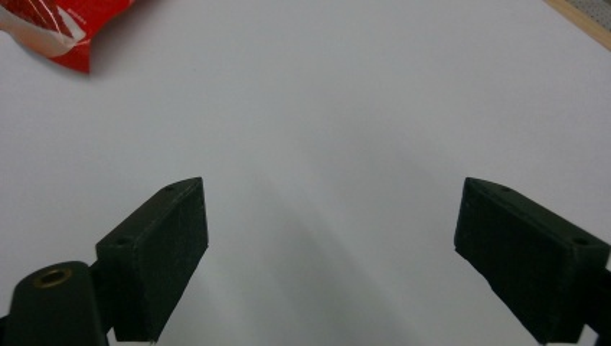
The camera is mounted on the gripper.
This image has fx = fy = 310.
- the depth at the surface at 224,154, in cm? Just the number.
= 16.2
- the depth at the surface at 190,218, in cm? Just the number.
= 8.6
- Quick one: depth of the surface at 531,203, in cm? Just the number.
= 7.9
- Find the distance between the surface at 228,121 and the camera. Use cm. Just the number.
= 17.3
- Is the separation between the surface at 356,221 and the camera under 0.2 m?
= Yes
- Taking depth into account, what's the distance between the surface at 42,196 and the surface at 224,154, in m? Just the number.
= 0.080
